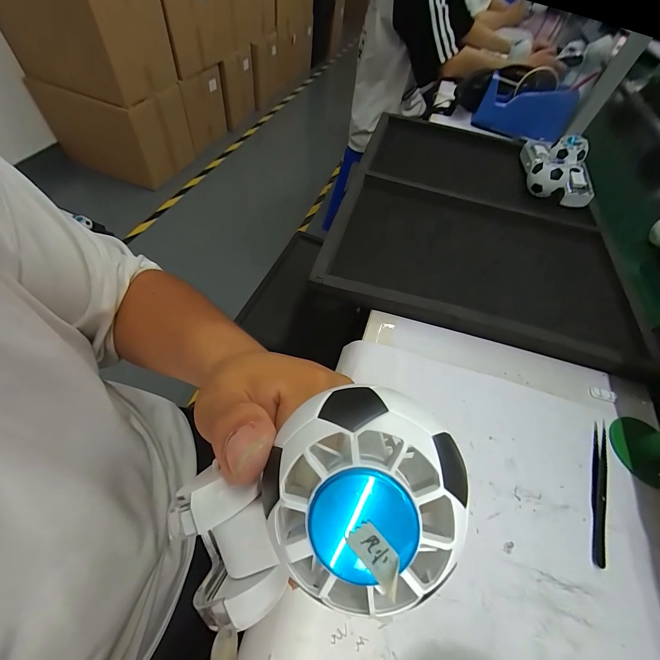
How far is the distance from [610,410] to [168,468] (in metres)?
0.495

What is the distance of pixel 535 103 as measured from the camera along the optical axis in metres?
0.744

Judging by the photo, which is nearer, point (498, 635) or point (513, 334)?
point (498, 635)

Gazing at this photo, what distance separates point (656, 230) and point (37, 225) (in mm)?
866

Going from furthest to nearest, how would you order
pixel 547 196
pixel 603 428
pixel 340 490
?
pixel 547 196 > pixel 603 428 > pixel 340 490

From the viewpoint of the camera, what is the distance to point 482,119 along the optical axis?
0.793 metres

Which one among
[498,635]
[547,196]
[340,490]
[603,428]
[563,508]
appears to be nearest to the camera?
[340,490]

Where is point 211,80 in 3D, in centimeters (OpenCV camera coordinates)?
(-61.7, -130.0, 158.8)

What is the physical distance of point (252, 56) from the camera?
170.1cm

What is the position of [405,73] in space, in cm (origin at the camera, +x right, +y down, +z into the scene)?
(32.0, -108.5, 128.9)

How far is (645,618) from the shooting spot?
23.4cm

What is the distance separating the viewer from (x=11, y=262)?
19.5 centimetres

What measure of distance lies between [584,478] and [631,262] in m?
0.543

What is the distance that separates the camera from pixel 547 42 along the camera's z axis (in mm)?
1095

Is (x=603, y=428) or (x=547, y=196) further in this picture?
(x=547, y=196)

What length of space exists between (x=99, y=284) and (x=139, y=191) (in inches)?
66.44

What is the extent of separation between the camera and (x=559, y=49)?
1160mm

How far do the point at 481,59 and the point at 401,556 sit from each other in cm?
155.7

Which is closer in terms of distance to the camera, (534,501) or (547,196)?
(534,501)

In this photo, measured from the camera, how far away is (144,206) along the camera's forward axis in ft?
5.100

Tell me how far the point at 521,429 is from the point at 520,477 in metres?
0.048

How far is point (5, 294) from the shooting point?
0.184 m

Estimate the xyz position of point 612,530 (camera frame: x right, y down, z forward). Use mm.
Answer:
(246, 175, 265)
